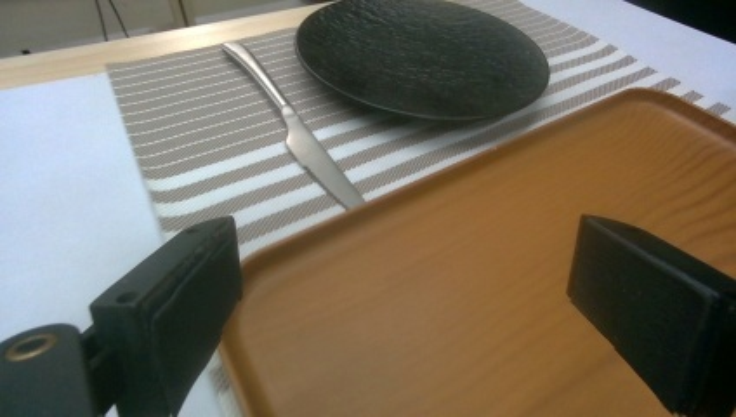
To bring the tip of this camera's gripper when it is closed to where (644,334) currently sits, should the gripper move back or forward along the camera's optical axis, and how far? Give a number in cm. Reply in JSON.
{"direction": "back", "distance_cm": 4.3}

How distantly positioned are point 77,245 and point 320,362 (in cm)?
13.8

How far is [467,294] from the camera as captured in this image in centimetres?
18.5

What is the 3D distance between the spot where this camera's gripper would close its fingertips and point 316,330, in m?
0.08

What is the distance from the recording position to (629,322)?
0.07 metres

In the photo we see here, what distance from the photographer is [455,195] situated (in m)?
0.23

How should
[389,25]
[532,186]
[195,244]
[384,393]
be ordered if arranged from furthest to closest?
[389,25], [532,186], [384,393], [195,244]

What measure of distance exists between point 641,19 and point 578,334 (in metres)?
0.45

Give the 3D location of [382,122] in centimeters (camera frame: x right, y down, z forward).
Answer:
(1.0, -6.3, 27.4)

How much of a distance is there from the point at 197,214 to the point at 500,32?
0.31 meters

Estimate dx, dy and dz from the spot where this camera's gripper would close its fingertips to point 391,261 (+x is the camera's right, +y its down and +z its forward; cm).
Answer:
(0.2, 2.0, 8.0)

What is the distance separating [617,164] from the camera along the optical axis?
260 millimetres

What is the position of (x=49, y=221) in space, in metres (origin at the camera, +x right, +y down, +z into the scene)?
(-0.168, 0.007, 0.197)

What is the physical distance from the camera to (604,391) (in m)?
0.16

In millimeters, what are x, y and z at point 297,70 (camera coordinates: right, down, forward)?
(-59, -115, 313)

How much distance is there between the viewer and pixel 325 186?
227mm

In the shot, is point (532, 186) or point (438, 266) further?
point (532, 186)

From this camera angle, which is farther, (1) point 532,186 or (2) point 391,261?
(1) point 532,186

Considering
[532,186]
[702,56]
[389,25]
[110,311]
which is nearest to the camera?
[110,311]

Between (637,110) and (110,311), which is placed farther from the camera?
(637,110)

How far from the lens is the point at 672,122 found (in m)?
0.30

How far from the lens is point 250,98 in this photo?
0.928 feet

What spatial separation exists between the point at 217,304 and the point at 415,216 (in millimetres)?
145

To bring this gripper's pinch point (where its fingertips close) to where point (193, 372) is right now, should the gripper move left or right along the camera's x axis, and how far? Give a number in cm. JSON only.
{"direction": "left", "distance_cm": 4.3}

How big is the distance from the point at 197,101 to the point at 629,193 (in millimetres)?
304

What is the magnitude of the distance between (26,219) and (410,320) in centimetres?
20.5

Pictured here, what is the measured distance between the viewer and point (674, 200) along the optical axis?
24.1 centimetres
